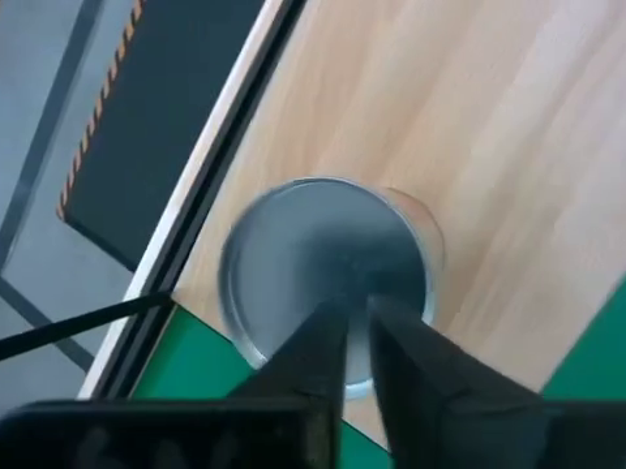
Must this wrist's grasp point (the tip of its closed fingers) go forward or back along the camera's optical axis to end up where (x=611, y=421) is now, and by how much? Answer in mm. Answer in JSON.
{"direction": "back", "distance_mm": 75}

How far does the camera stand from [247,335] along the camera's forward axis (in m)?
0.15

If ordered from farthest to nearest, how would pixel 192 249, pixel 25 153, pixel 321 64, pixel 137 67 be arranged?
pixel 25 153 → pixel 137 67 → pixel 192 249 → pixel 321 64

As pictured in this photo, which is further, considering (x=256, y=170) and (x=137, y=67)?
(x=137, y=67)

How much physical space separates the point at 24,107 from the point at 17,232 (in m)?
0.41

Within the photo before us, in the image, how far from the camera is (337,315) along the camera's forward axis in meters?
0.09

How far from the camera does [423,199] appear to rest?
0.22 metres

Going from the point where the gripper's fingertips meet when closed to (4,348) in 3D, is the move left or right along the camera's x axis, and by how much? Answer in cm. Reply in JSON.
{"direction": "left", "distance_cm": 13.0}

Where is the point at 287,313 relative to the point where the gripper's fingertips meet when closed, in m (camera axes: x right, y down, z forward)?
(-0.020, 0.006, 0.033)

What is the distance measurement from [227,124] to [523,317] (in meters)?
0.20

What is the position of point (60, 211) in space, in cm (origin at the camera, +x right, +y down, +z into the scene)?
(-80.4, -7.3, 134.9)

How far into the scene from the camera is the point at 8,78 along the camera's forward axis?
1.37 m

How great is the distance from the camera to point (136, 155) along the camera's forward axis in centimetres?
102.5

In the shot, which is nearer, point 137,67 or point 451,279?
point 451,279

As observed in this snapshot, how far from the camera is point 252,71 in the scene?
256 mm

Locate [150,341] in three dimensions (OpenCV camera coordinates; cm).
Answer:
(-12.2, 8.1, 31.9)

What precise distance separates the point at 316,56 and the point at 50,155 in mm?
1400

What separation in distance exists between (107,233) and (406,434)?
44.97 inches

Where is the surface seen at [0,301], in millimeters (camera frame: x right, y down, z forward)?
(-1084, 233, 1464)

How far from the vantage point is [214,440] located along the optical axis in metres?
0.04

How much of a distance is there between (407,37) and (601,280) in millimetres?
149

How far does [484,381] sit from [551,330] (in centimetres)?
16.8

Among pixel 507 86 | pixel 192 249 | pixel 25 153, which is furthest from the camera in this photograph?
pixel 25 153

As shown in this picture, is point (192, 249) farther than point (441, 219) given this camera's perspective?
Yes

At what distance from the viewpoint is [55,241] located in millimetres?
1372

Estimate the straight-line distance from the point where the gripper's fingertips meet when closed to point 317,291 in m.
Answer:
0.03

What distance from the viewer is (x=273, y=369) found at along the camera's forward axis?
0.217 ft
